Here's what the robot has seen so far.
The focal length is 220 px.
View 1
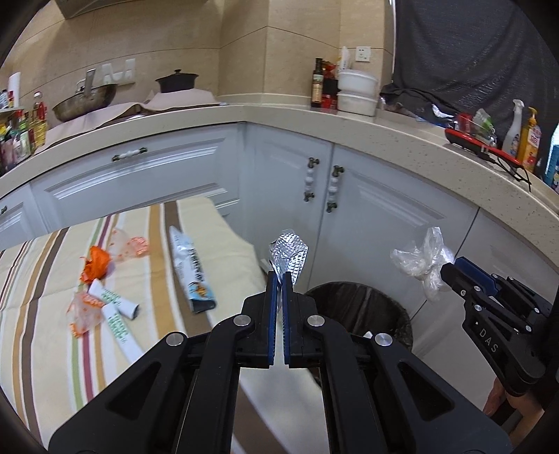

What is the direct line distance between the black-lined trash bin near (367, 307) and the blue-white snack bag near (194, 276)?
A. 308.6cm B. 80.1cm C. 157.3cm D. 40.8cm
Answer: D
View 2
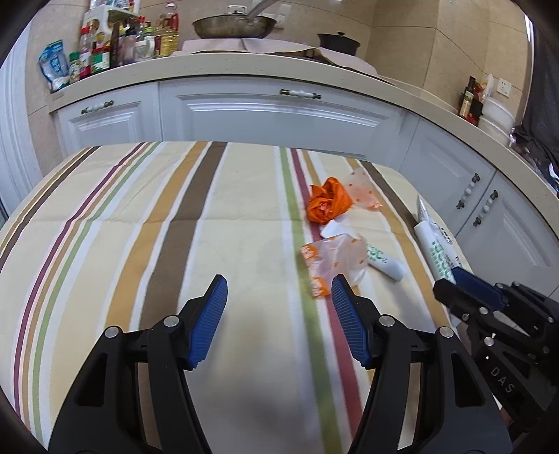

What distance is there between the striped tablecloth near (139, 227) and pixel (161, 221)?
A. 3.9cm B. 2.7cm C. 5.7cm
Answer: B
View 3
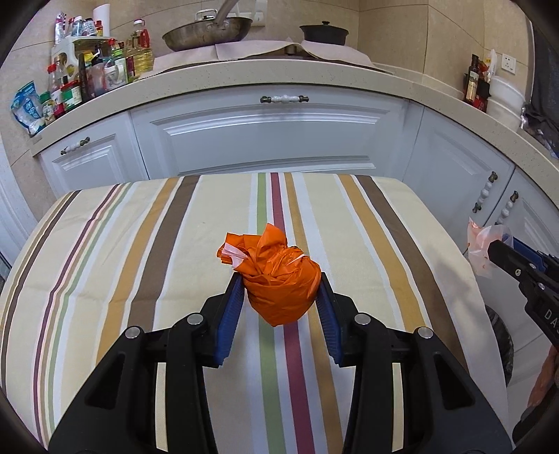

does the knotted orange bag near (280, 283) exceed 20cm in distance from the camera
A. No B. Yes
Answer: A
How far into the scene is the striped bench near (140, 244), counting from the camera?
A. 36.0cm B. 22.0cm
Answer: B
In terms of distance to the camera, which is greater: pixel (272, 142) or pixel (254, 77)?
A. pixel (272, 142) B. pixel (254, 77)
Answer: A
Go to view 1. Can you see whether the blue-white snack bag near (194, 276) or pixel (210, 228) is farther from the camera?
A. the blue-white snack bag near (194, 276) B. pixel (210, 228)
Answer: B
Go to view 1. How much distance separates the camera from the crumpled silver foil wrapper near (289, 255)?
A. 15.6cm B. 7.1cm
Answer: A
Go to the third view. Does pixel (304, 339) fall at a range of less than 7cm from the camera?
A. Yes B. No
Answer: B
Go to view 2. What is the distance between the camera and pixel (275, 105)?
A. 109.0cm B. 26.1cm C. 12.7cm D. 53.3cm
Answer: D
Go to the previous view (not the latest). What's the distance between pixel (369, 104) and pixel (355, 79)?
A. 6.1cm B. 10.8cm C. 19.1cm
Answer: B
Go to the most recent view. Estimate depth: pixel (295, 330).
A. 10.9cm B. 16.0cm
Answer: B
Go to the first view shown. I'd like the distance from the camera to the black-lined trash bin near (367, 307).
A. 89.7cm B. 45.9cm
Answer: B
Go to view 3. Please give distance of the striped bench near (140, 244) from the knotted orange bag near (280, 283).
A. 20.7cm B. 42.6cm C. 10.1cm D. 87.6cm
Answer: A
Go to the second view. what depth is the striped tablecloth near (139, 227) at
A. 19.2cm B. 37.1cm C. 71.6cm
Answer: A
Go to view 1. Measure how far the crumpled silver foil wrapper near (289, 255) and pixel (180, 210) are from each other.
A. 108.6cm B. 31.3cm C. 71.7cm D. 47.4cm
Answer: B
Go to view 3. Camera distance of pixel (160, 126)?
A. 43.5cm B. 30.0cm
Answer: A
